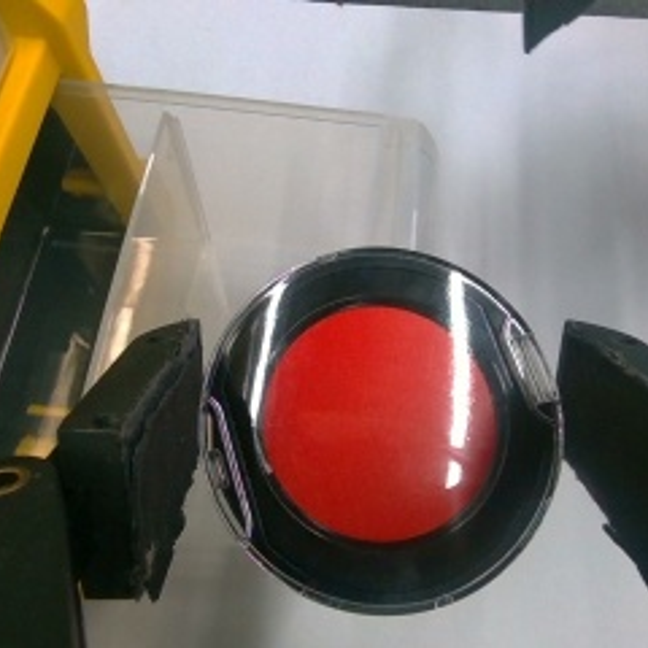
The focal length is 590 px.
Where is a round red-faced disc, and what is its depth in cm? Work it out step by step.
Pixel: (379, 411)
Edges: (379, 306), (379, 541)
Size in the image = 541 - 306 = 235 px
Actual size ≈ 3.3 cm
Depth = focal length * actual size / size in the image = 590 * 3.3 / 235 = 8.3 cm
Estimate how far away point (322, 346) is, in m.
0.087
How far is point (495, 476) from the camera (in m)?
0.082
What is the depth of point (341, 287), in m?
0.090
